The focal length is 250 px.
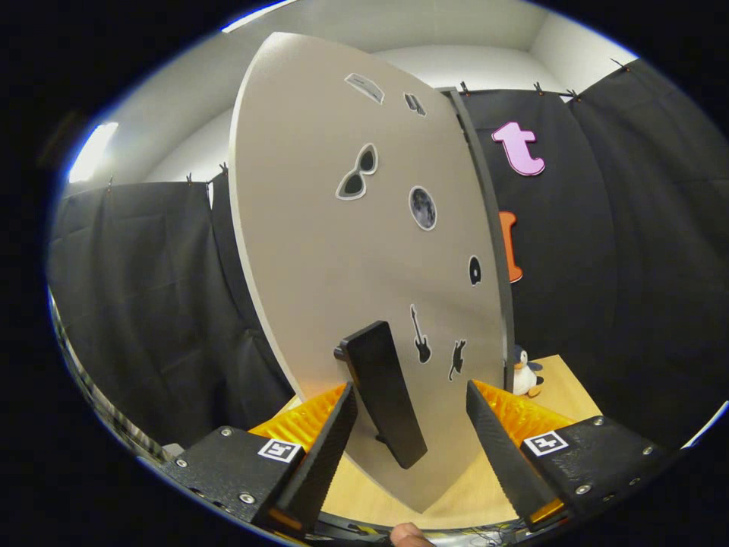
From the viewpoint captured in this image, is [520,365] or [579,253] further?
[579,253]

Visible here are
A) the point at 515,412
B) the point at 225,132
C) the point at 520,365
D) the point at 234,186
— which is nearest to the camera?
the point at 515,412

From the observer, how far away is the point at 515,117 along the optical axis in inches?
24.32

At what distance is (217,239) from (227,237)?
8.5 centimetres

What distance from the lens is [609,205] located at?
53.5 centimetres

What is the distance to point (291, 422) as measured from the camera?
0.314 feet

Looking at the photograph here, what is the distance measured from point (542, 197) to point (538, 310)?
17.88 inches

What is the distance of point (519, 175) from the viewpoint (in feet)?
2.173

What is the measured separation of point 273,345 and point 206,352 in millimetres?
1132

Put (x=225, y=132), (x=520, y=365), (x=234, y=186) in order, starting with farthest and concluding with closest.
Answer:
(x=225, y=132) > (x=520, y=365) > (x=234, y=186)

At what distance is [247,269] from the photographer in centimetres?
11.5

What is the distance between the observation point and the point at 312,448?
0.077 metres

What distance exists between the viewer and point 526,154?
63.7 centimetres

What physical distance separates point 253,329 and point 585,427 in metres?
1.239

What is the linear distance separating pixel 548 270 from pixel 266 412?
1.418 metres

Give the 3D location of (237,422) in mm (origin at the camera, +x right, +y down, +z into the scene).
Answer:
(-665, 800, 878)

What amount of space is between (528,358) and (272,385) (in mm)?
1151

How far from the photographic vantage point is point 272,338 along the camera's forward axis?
0.392ft

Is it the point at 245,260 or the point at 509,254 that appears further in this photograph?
the point at 509,254

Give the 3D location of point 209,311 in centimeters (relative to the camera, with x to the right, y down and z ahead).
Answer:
(-75.0, 19.0, 101.5)

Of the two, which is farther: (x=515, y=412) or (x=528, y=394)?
(x=528, y=394)

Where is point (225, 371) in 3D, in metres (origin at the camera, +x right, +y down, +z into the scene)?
(-0.681, 0.508, 0.956)

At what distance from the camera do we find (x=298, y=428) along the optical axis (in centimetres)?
9.2
